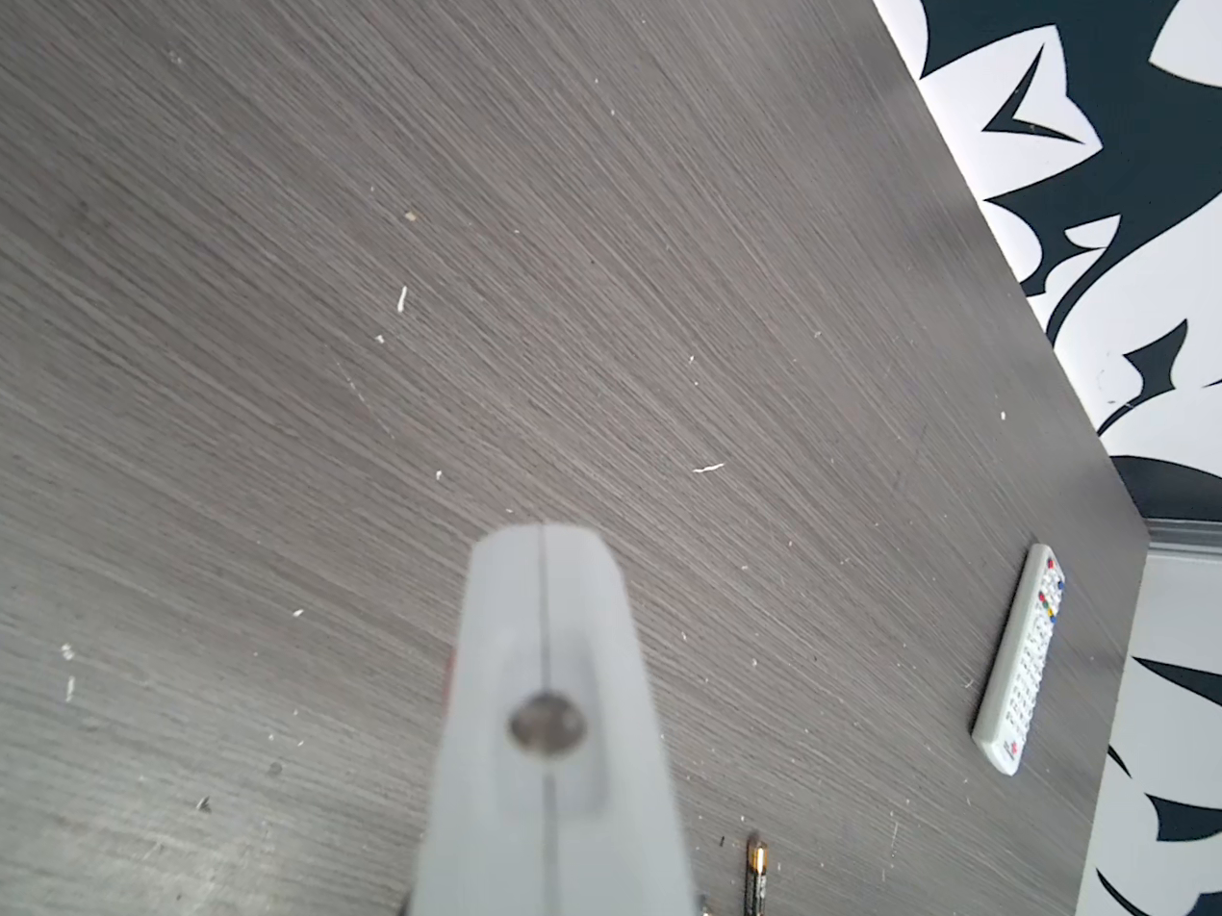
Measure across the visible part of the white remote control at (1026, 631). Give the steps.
Physical size ≈ 18.5 cm
Opposite edges: (992, 762), (1048, 547)
Apparent size = √((1048 − 992)² + (762 − 547)²) = 222 px
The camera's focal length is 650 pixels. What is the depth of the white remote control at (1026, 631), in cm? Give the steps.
Distance = focal length × physical size / apparent size = 650 × 18.5 / 222 = 54.2 cm
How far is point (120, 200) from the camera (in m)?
0.208
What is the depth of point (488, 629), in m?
0.076
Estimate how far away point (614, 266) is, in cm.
31.9
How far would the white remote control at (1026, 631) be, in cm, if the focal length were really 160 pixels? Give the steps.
Distance = focal length × physical size / apparent size = 160 × 18.5 / 222 = 13.3 cm
